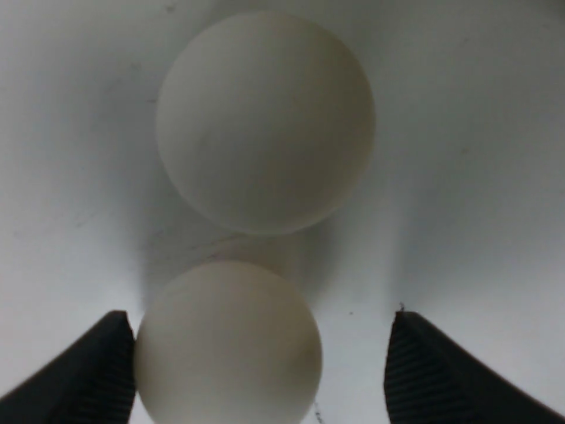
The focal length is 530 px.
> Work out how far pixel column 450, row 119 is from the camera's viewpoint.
I'd say 4.8in.
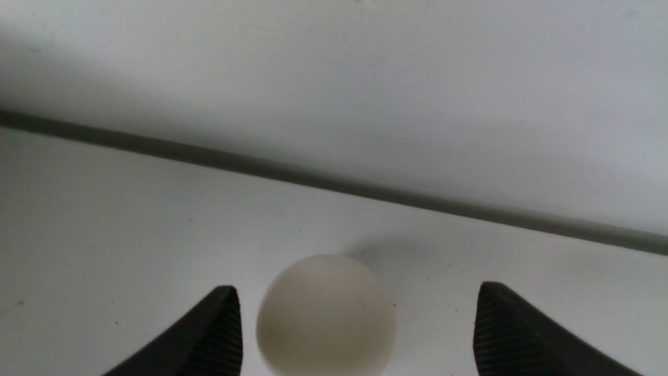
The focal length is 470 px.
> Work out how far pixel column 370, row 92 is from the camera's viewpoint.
I'd say 5.7in.
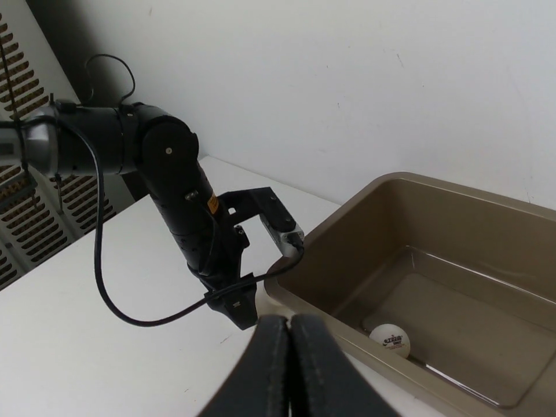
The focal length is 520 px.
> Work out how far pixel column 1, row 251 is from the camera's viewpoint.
I'd say 47.4in.
